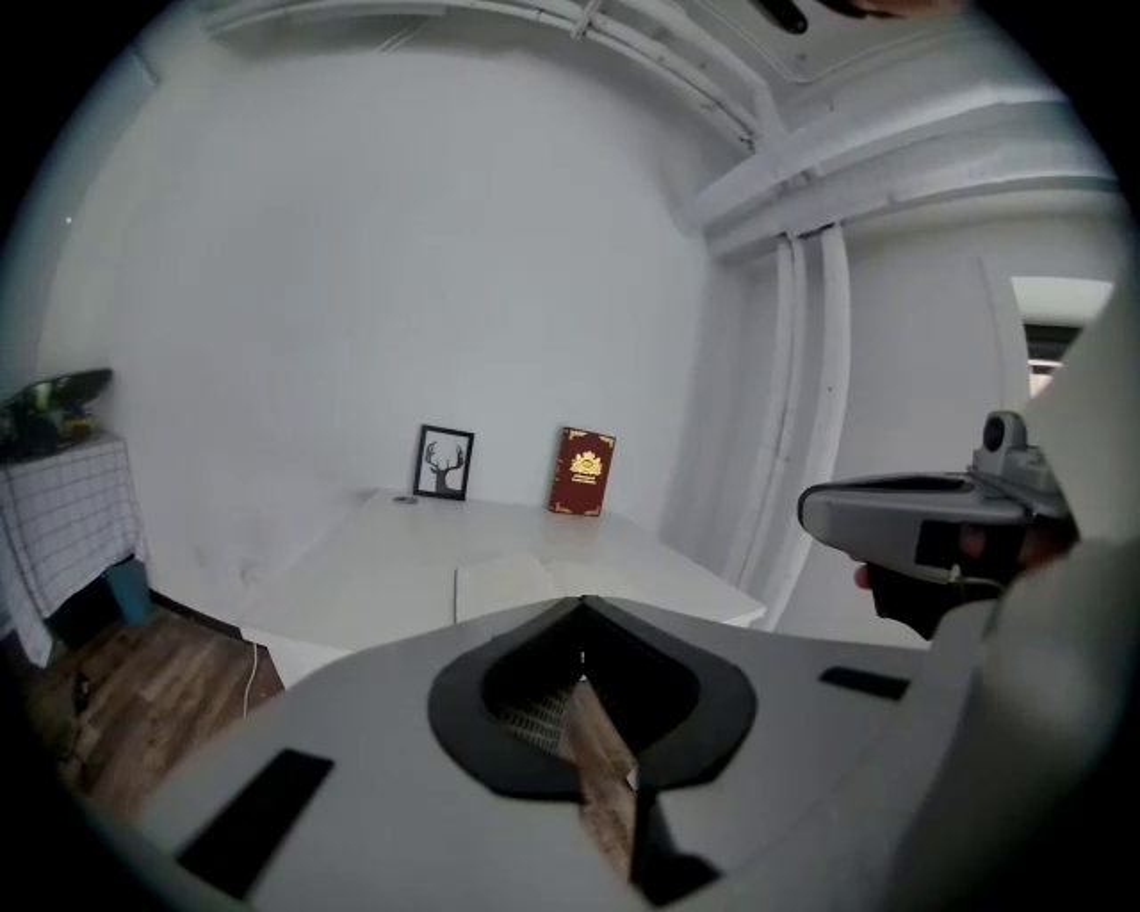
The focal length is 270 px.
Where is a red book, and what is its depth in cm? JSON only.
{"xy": [583, 460], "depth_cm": 85.5}
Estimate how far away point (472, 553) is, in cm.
46.4
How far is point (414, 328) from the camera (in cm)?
65.1
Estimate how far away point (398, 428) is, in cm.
67.9
